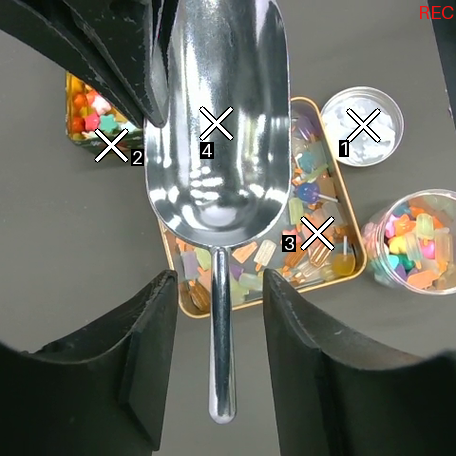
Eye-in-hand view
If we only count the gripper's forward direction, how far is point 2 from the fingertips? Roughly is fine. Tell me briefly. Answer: 0.26 m ahead.
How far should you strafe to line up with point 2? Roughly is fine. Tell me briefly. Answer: Looks like 0.12 m to the left.
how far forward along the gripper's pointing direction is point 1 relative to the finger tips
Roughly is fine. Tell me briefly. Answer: Roughly 0.26 m.
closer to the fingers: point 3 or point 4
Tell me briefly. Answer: That would be point 4.
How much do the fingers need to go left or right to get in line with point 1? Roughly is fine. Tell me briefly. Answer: That's 0.16 m to the right.
